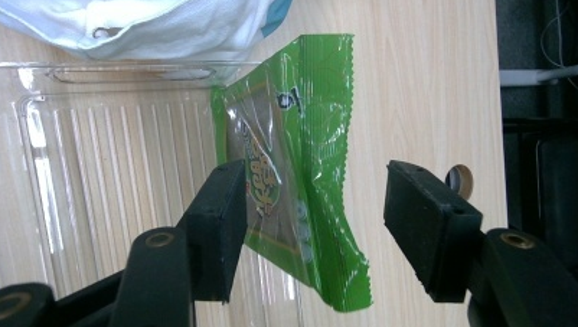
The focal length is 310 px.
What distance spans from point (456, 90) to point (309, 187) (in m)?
0.31

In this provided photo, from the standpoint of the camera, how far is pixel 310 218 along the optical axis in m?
0.13

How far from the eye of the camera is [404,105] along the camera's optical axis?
32.9 cm

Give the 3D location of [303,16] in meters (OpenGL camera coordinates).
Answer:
(0.013, 0.131, -0.279)

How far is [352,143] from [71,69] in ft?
0.77

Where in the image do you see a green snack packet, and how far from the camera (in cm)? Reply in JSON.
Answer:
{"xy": [294, 172], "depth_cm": 13.3}

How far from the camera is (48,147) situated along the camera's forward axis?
21.2 centimetres

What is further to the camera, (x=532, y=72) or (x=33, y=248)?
(x=532, y=72)

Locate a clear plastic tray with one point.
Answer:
(113,193)

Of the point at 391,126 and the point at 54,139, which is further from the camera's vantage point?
the point at 391,126

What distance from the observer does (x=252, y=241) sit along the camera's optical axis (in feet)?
0.64

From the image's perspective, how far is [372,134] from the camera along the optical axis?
1.033ft

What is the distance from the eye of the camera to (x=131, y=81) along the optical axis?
22.9 cm

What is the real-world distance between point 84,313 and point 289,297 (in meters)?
0.25

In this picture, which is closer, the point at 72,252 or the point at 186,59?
the point at 186,59

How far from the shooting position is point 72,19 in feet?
0.50

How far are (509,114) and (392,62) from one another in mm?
1295

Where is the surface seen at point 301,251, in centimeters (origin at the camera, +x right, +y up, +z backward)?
(0.6, -3.9, -14.0)

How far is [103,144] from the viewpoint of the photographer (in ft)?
0.74
